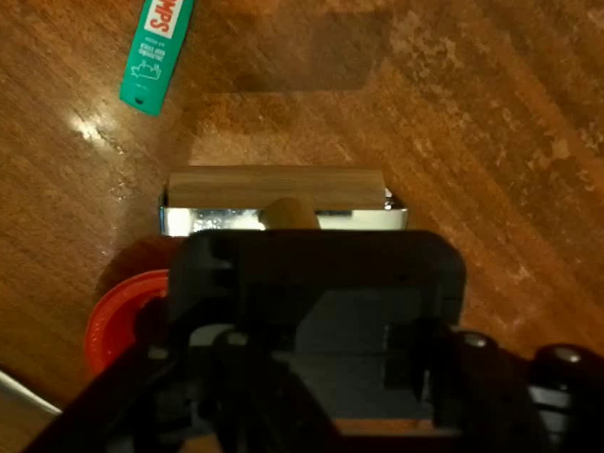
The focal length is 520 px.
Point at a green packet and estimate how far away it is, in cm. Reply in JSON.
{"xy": [144, 88], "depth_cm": 40.0}
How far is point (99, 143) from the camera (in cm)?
42.3
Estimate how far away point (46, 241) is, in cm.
45.5
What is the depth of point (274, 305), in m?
0.140
